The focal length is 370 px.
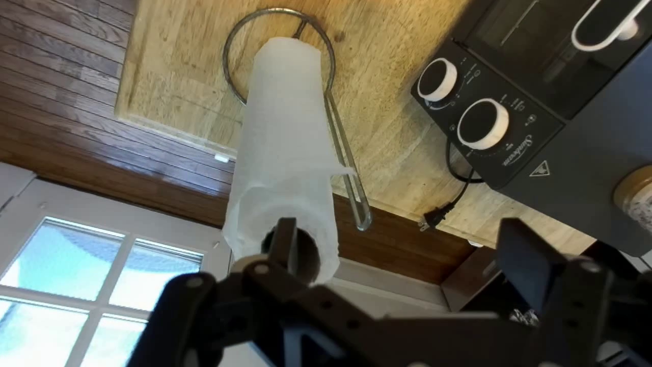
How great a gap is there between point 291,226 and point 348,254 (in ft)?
6.176

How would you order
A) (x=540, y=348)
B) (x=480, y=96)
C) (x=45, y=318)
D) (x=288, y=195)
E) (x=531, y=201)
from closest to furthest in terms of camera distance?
(x=540, y=348) → (x=288, y=195) → (x=531, y=201) → (x=480, y=96) → (x=45, y=318)

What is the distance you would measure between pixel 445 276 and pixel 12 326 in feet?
6.461

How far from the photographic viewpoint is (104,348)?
1206mm

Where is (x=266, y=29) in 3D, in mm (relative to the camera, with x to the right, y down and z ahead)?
(-67, -168, 402)

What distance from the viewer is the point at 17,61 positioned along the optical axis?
4.112ft

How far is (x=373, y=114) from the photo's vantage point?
480 millimetres

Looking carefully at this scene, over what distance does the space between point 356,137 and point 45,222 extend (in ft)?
4.792

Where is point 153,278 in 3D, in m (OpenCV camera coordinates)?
(-0.698, 0.367, 1.492)

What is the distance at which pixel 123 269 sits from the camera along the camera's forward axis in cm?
144.7

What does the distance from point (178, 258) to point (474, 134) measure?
154.4 centimetres

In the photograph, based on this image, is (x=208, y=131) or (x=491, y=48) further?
(x=208, y=131)

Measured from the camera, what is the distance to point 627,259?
56.24 inches

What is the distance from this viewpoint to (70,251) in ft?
4.589

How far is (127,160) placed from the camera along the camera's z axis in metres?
1.524

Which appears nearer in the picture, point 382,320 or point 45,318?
point 382,320

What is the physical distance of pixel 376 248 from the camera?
1992 millimetres
